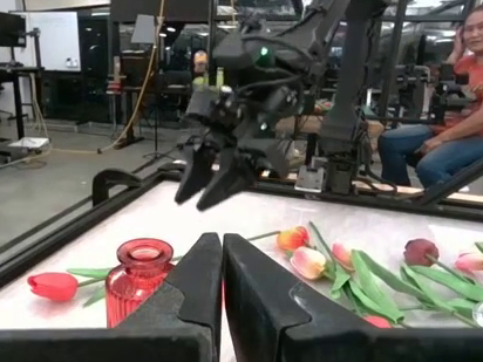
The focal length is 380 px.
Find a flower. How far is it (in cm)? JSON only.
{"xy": [307, 259], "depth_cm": 45.7}
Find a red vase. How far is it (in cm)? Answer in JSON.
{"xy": [136, 277], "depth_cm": 22.6}
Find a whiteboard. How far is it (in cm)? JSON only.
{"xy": [55, 24], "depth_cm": 522.2}
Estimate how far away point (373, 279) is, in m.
0.41
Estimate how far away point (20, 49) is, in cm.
408.7
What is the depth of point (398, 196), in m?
0.72
